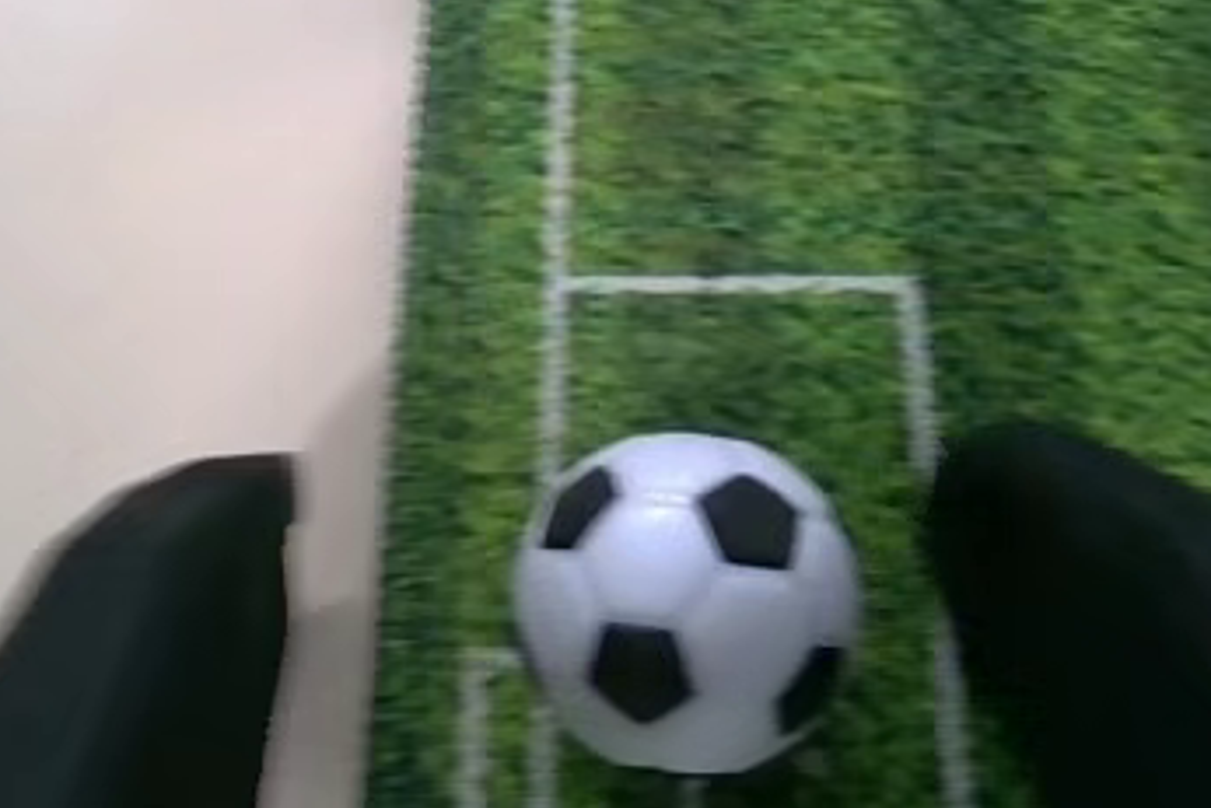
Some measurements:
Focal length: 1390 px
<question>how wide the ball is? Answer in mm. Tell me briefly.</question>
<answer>23 millimetres, roughly.</answer>
